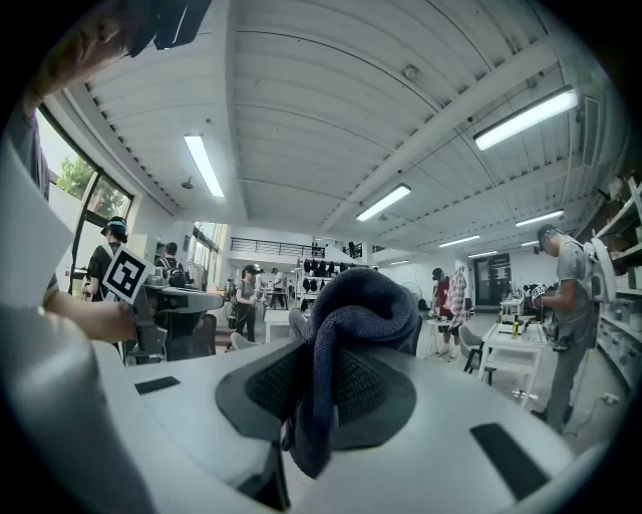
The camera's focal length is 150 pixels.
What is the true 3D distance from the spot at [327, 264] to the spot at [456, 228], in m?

Roughly 3.866 meters.

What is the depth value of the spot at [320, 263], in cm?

I'd say 335.2 centimeters.

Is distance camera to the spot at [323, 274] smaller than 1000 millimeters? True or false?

false

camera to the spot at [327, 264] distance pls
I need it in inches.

I'd estimate 135.4 inches.

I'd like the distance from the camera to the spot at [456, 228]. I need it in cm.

That's 341.4 centimeters.

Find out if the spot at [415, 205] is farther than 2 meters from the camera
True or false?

true

